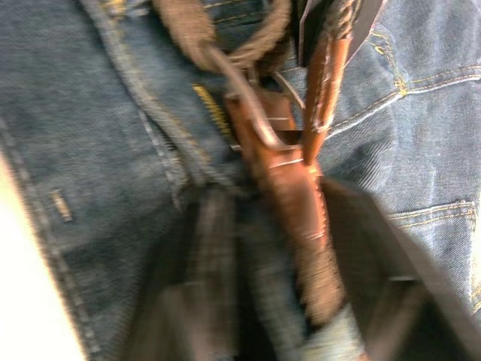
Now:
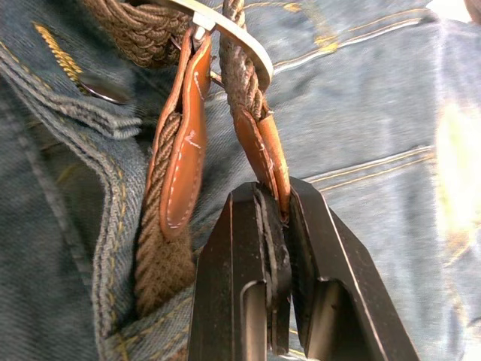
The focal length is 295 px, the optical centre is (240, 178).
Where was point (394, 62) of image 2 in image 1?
[445, 116]
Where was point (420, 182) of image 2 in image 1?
[458, 235]
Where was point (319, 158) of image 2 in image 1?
hidden
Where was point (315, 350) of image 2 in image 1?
on the gripper
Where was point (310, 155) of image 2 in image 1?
hidden
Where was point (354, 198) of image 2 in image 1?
hidden
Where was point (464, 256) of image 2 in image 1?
out of view
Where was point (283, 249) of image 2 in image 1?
on the gripper
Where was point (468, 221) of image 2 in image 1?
out of view
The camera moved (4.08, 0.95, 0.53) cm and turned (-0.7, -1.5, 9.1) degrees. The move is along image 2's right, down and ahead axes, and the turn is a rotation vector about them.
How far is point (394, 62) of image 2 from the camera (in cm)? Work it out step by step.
In image 1: (445, 116)
Lens distortion: small
Without the rotation = (445, 116) rotated by (0.7, 1.5, -9.1) degrees = (444, 78)
Disparity in x = 444 - 394 = 50 px
Pixels from centre = 444 - 240 = 204 px
Depth = (focal length * move right - pixels from centre * move ahead) / disparity = (295 * 4.08 - 204 * 0.53) / 50 = (1203.6 - 108.12) / 50 = 1095.48 / 50 = 21.9 cm
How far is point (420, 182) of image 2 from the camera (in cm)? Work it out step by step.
In image 1: (458, 235)
Lens distortion: small
Without the rotation = (458, 235) rotated by (0.7, 1.5, -9.1) degrees = (476, 196)
Disparity in x = 476 - 420 = 56 px
Pixels from centre = 476 - 240 = 236 px
Depth = (focal length * move right - pixels from centre * move ahead) / disparity = (295 * 4.08 - 236 * 0.53) / 56 = (1203.6 - 125.08) / 56 = 1078.52 / 56 = 19.3 cm
